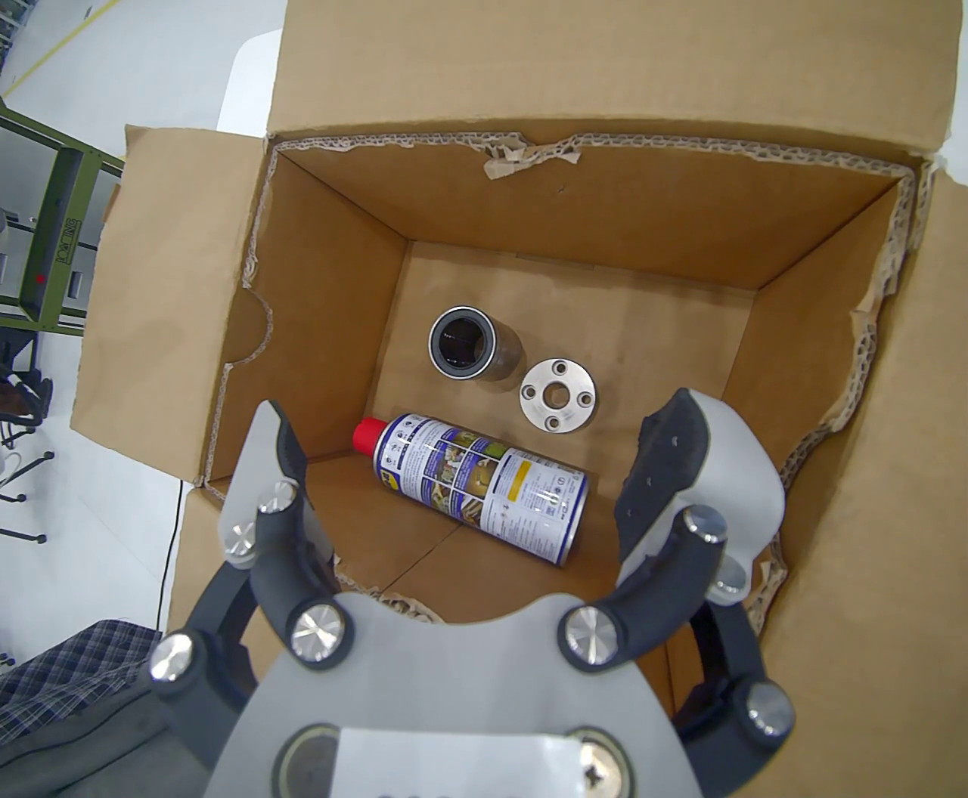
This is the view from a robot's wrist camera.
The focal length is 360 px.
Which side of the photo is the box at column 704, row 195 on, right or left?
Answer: Right
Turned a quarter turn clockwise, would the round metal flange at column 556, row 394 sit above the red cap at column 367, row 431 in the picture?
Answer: No
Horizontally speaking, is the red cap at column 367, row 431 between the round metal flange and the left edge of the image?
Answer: Yes
